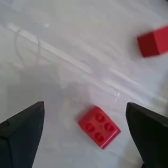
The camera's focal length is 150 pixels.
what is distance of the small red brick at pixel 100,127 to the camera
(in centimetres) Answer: 17.8 cm.
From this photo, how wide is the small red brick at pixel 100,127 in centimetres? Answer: 3.3 cm.
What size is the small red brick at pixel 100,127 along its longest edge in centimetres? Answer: 4.6 cm.
